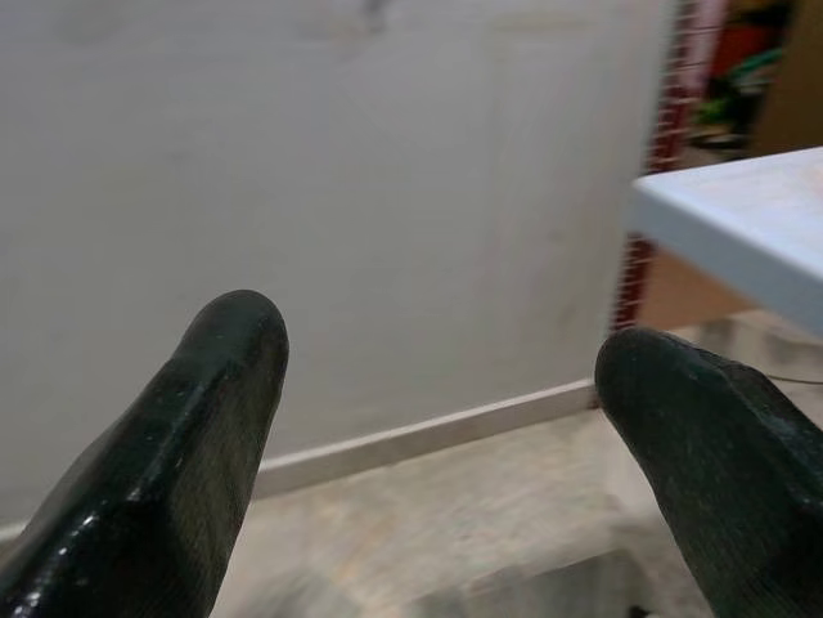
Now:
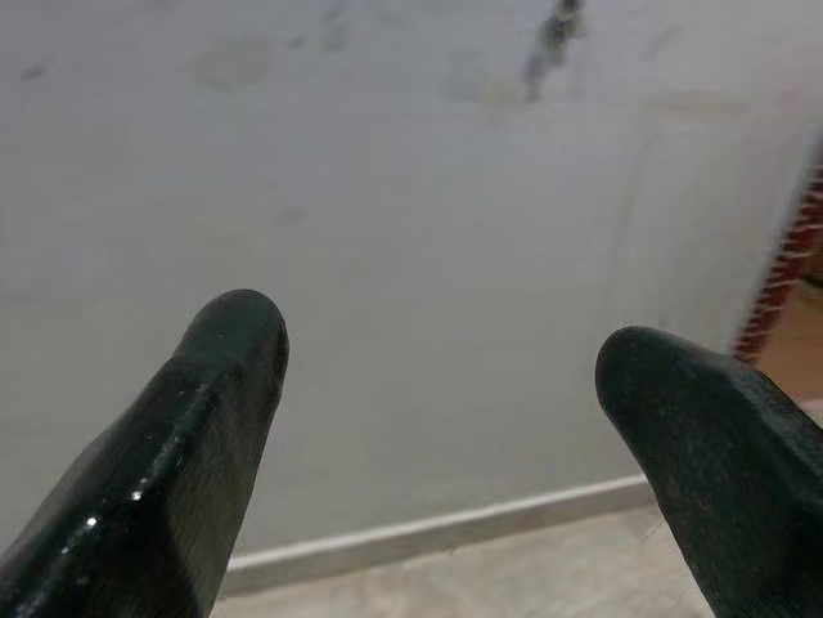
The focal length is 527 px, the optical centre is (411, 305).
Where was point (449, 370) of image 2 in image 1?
[348, 294]
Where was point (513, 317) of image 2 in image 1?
[399, 241]
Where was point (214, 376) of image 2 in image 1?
on the gripper
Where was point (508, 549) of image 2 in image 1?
[445, 459]
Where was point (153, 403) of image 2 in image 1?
on the gripper
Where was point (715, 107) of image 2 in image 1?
[554, 28]
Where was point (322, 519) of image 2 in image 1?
hidden
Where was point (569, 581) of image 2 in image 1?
[498, 481]
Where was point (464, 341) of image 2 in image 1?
[357, 267]
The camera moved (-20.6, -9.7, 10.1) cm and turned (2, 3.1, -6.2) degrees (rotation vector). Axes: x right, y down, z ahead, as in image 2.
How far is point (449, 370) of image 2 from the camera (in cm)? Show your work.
Match in image 1: (348, 294)
Lens distortion: small
Corrected for the turn = (348, 294) rotated by (-2, -3.1, 6.2) degrees = (320, 304)
Parallax in x = 320 - 449 = -129 px
Pixels from centre = 320 - 411 = -91 px
Depth = (focal length × move right - pixels from centre × move ahead) / parallax = (527 × (-20.6) - (-91) × 10.1) / (-129) = (-10856.2 - (-919.1)) / (-129) = -9937.1 / (-129) = 77.0 cm
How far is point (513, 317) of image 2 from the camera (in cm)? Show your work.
Match in image 1: (399, 241)
Lens distortion: small
Corrected for the turn = (399, 241) rotated by (-2, -3.1, 6.2) degrees = (377, 257)
Parallax in x = 377 - 513 = -136 px
Pixels from centre = 377 - 411 = -34 px
Depth = (focal length × move right - pixels from centre × move ahead) / parallax = (527 × (-20.6) - (-34) × 10.1) / (-136) = (-10856.2 - (-343.4)) / (-136) = -10512.8 / (-136) = 77.3 cm
